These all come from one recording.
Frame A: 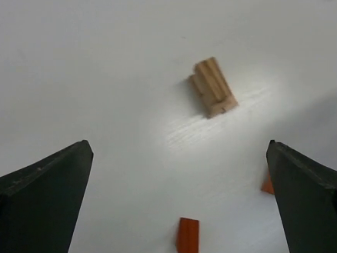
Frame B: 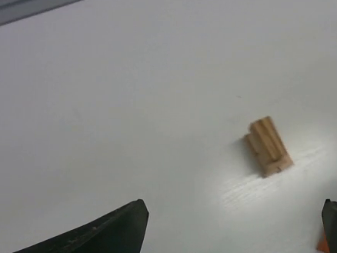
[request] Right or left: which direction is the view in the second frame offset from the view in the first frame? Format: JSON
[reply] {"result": "left"}
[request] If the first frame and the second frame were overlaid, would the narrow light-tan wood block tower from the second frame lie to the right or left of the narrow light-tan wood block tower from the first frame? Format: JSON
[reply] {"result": "right"}
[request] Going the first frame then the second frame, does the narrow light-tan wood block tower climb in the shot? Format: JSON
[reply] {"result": "no"}
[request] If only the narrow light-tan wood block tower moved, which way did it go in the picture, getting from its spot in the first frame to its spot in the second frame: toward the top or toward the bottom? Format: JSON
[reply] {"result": "toward the bottom"}
